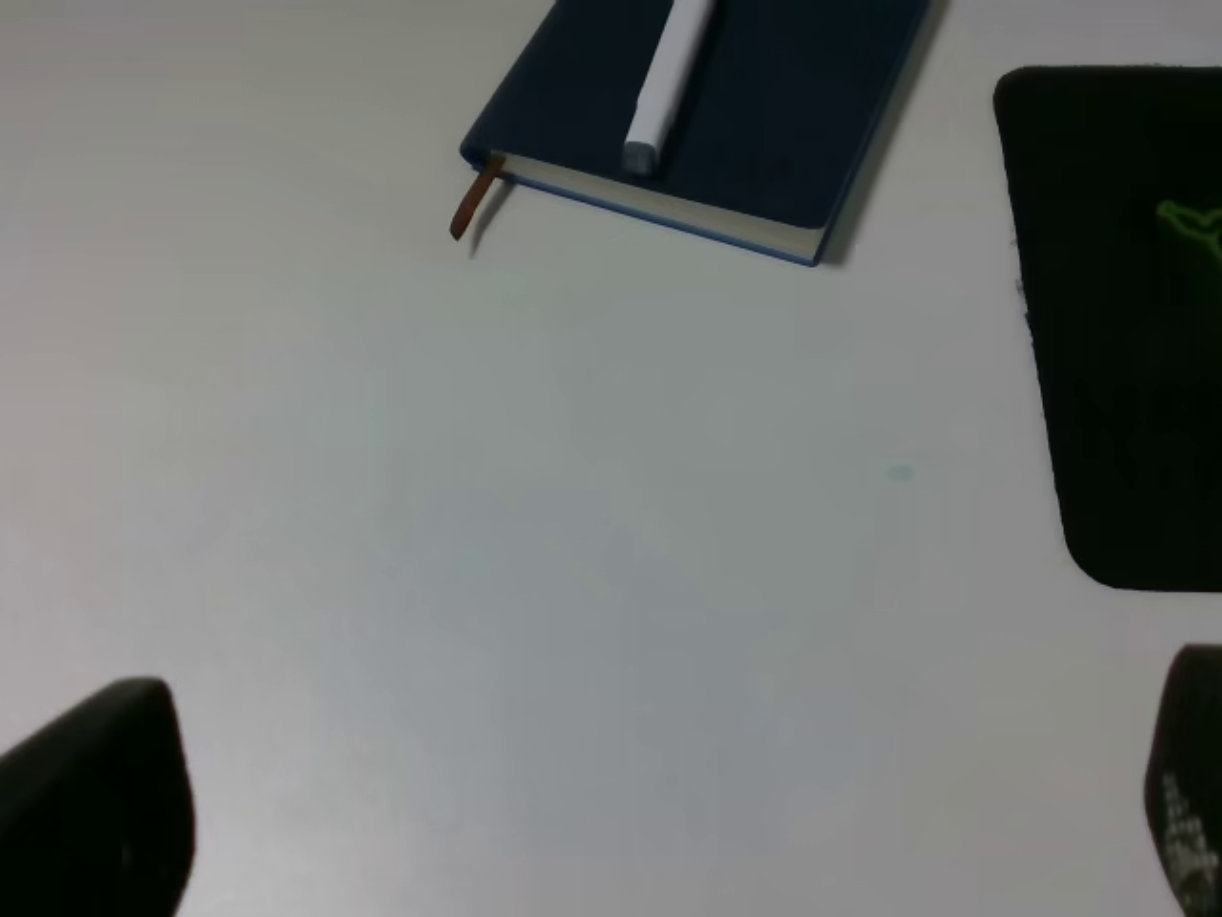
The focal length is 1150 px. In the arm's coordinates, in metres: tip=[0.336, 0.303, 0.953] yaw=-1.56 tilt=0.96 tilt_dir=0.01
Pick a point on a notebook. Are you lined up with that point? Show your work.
Notebook: pixel (791, 81)
Where the gripper would land, going straight down: below the image
Gap right in the image ≈ 0.069 m
Gap up in the image ≈ 0.351 m
Image right, in the arm's axes = (cos(yaw), sin(yaw)) = (cos(-1.56), sin(-1.56)) = (0.011, -1.000)
Image up, in the arm's axes = (-sin(yaw), cos(yaw)) = (1.000, 0.011)
Move = gap right × image right + gap up × image up = 0.069 × (0.011, -1.000) + 0.351 × (1.000, 0.011) = (0.352, -0.065) m
Goal = tip + move = (0.336, 0.303) + (0.352, -0.065) = (0.688, 0.238) m
Distance to move = √(0.352² + (-0.065)²) = 0.358 m
Lined up (within 0.02 m)? 0.358 ≥ 0.02, so no
